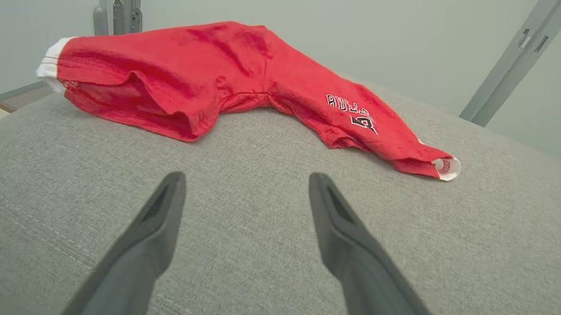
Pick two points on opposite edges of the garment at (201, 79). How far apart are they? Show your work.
Real size ≈ 33.0 cm
Edges: (45, 56), (390, 108)
Apparent size = √((390 - 45)² + (108 - 56)²) = 349 px
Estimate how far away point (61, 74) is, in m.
0.24
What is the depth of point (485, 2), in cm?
59.5
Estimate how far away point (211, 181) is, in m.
0.23
